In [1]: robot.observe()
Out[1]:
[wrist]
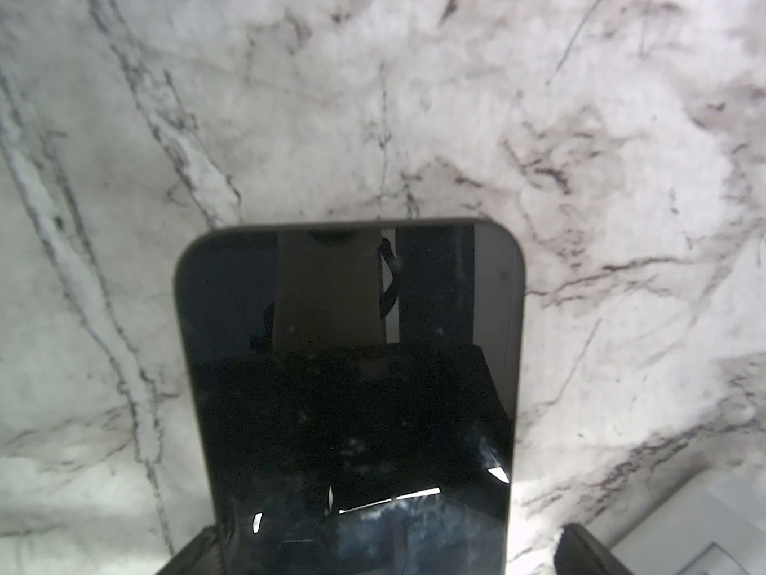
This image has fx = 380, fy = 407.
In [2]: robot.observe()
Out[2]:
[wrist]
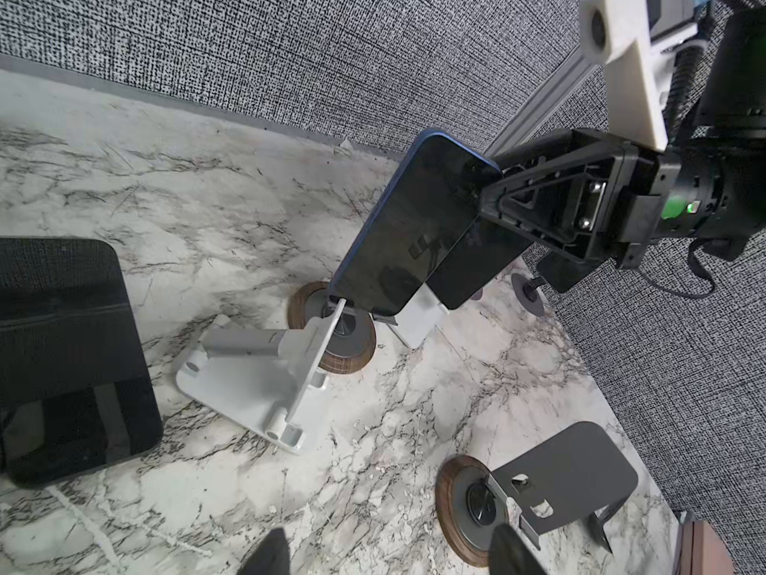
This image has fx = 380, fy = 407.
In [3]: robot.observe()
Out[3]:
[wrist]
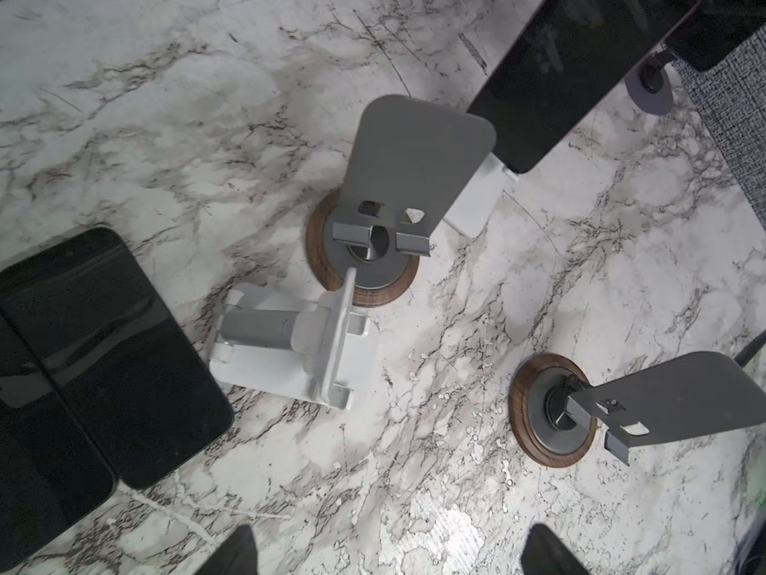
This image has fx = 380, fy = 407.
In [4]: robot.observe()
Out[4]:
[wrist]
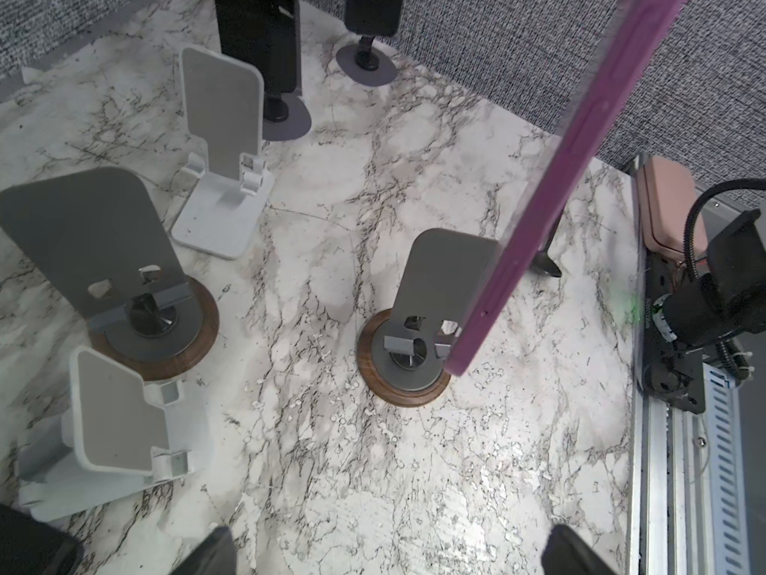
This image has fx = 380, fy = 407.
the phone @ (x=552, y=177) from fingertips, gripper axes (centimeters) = right: 4; up: 8; forward: 3
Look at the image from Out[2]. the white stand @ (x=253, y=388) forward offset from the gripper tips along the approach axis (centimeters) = 18
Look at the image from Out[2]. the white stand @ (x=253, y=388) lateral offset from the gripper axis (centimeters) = left: 10
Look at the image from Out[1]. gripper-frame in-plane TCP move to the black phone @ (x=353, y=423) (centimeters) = left: 1; up: 3
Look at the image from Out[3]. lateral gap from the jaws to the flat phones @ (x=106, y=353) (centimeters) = left: 17
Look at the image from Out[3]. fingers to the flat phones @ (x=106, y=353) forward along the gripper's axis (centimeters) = 14
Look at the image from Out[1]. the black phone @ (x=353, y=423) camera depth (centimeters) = 8
